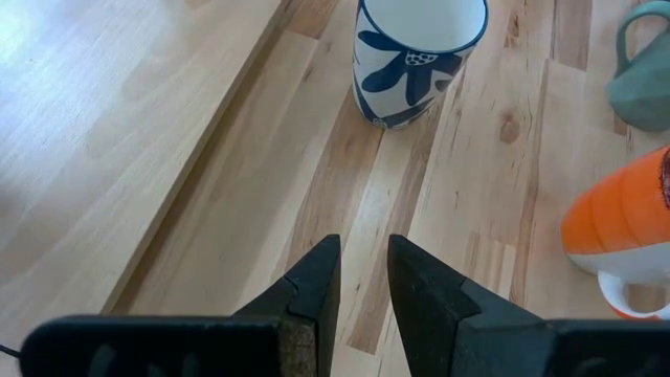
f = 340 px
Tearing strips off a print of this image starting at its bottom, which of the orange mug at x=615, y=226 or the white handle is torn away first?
the white handle

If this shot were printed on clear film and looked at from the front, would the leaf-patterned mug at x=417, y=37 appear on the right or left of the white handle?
left

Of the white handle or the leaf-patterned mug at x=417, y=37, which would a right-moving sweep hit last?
the white handle

